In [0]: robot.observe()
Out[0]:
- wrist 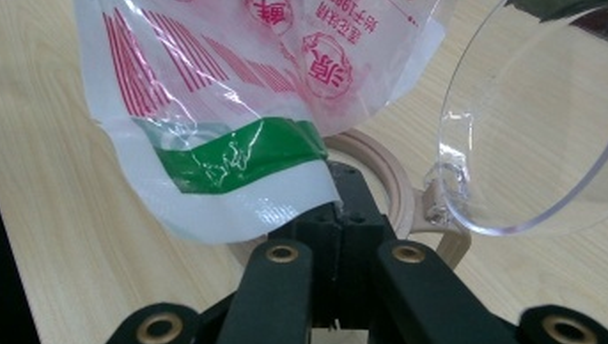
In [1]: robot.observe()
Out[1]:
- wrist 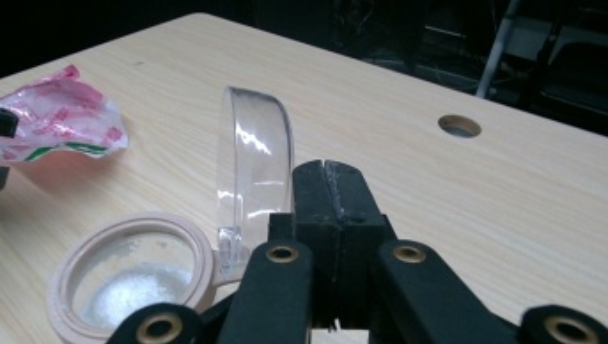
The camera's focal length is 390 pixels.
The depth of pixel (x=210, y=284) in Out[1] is 186 mm.
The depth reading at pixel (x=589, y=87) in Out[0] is 125 mm.
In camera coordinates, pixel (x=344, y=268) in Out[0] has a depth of 82 mm.
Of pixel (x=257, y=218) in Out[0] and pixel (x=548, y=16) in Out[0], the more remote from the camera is pixel (x=548, y=16) in Out[0].
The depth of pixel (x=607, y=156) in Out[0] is 82 mm.
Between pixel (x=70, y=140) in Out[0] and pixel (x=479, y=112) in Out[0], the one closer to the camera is pixel (x=479, y=112) in Out[0].
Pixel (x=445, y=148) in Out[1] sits 430 mm from the camera.
